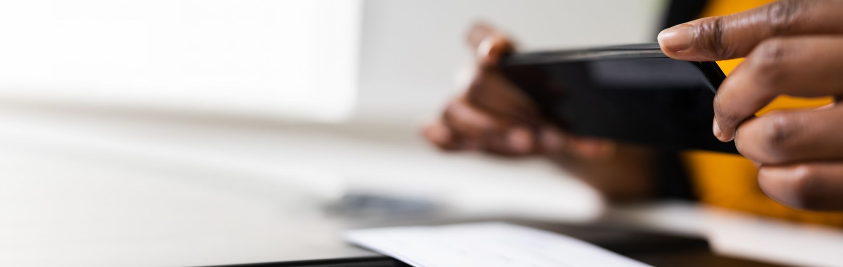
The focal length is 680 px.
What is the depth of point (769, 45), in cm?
28.5
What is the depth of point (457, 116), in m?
0.579
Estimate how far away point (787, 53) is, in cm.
28.4
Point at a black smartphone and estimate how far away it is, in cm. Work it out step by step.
Location: (623, 94)
Opposite edges: (501, 69), (712, 111)
Size in pixels = √((712 − 501)² + (111 − 69)²) = 215 px
Actual size ≈ 13.0 cm
Distance = focal length × actual size ÷ size in pixels = 680 × 13.0 ÷ 215 = 41.1 cm
